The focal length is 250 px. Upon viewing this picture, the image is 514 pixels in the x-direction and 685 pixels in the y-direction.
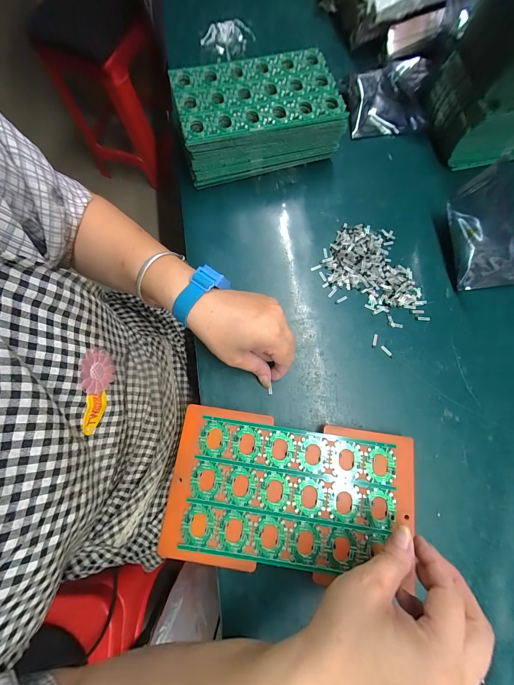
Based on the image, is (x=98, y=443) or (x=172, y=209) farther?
(x=172, y=209)

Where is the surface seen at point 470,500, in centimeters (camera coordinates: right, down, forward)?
(22.4, 16.7, 26.8)

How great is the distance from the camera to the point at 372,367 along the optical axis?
0.997ft

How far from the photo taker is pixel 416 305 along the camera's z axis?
324mm

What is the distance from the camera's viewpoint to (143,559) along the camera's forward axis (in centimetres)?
37.2

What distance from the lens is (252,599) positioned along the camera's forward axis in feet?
0.806

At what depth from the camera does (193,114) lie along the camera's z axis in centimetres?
31.1

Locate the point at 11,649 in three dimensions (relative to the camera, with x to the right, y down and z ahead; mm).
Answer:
(-160, 200, 166)

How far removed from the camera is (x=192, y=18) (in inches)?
19.12

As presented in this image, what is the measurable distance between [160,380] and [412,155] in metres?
0.515

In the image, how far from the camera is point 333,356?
0.306 m

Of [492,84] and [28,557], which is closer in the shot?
[28,557]

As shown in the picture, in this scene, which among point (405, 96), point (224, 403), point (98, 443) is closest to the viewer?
point (98, 443)

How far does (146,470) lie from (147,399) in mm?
85

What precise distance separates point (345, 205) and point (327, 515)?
1.277 ft

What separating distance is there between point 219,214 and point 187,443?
30.1cm

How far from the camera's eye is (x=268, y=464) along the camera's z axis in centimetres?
25.8

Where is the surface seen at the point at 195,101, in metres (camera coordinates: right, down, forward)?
(-0.076, -0.300, 0.317)

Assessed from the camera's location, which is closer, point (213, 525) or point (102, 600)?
point (213, 525)

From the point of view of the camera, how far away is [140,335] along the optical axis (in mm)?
353

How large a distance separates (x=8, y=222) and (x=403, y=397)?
0.378m

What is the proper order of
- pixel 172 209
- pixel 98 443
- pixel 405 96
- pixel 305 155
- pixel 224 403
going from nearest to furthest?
pixel 98 443, pixel 224 403, pixel 305 155, pixel 405 96, pixel 172 209

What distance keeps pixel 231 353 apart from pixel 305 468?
0.139m
